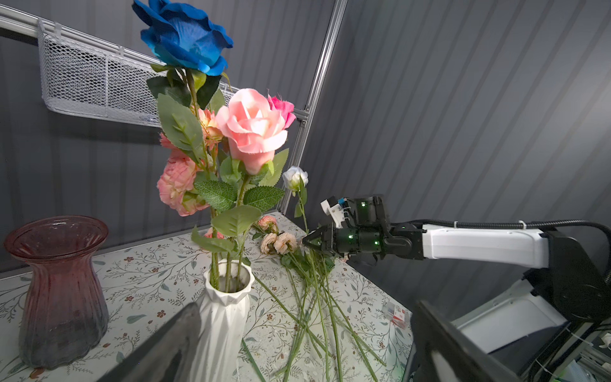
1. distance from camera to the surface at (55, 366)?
The depth is 342 millimetres.
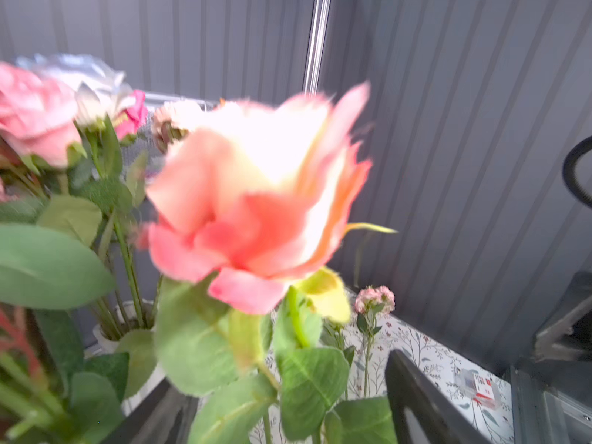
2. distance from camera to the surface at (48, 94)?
The depth is 168 millimetres.
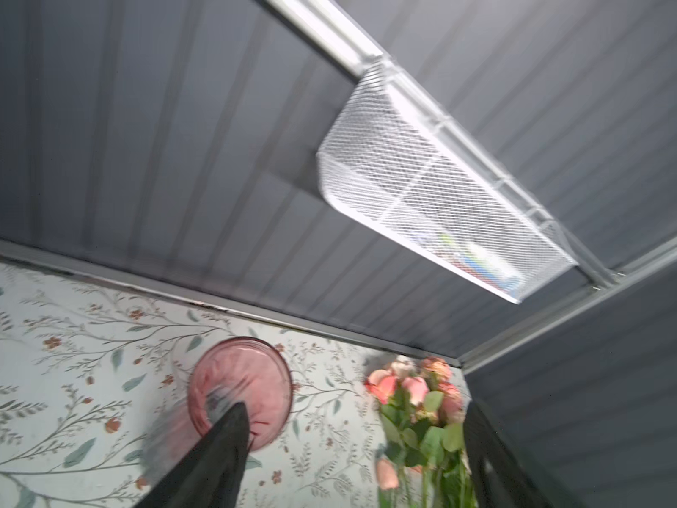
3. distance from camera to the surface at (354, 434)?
The depth is 548 millimetres.
